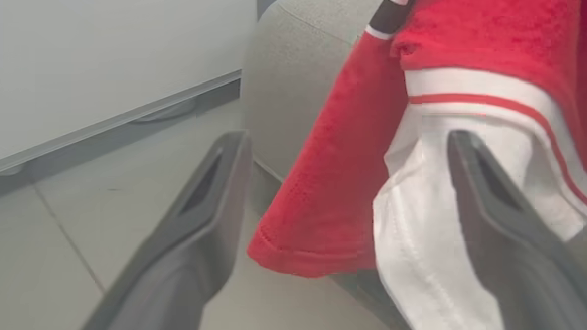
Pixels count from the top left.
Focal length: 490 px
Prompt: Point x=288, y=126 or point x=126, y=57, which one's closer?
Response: Point x=288, y=126.

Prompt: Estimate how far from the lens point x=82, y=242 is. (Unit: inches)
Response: ~29.2 inches.

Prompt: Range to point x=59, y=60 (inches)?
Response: ~28.7 inches.

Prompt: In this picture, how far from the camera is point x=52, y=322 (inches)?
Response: ~25.5 inches.

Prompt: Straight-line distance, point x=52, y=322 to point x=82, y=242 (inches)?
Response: ~4.9 inches.

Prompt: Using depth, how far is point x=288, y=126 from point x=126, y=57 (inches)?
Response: ~13.5 inches.

